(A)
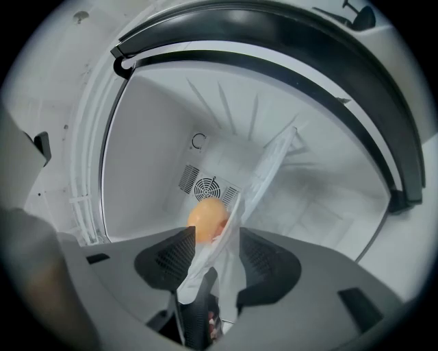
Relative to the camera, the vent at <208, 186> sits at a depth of 12 inches.
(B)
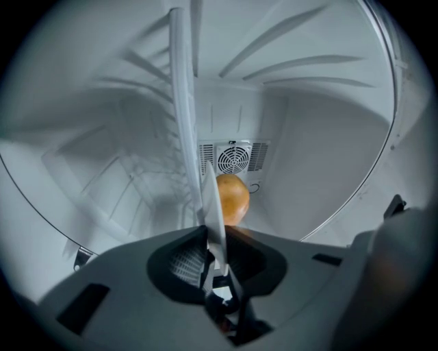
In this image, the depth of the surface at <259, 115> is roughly 8 inches.
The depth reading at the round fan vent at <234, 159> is 10 inches.
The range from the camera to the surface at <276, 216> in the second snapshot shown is 11 inches.
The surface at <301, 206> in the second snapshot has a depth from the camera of 8 inches.
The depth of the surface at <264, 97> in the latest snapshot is 7 inches.
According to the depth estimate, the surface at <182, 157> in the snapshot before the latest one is 12 inches from the camera.
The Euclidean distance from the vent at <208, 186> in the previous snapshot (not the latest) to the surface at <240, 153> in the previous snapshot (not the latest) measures 5 inches.
